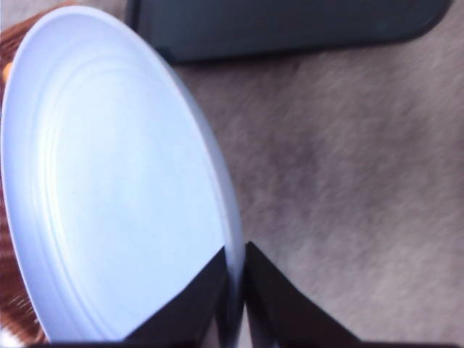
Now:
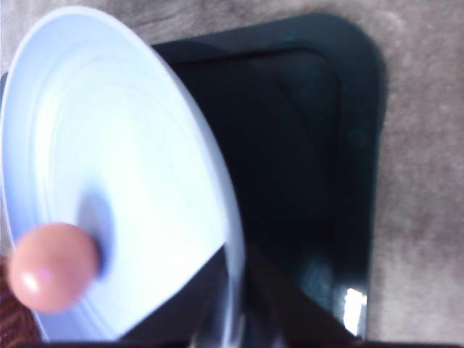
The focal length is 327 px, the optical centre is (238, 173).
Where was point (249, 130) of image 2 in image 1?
out of view
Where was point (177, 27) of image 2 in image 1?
out of view
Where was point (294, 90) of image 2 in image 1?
out of view
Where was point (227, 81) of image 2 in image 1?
out of view
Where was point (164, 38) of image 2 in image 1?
out of view
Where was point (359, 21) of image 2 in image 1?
out of view
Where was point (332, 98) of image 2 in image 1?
out of view
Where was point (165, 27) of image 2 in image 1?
out of view
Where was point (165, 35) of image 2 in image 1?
out of view
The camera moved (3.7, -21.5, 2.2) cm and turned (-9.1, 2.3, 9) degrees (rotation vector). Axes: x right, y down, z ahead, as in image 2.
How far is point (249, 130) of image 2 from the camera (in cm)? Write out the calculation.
Match in image 1: out of view, so can't triangulate
Depth: about 13.0 cm
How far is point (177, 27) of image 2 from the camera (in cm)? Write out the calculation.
Match in image 1: out of view, so can't triangulate
Depth: about 14.6 cm
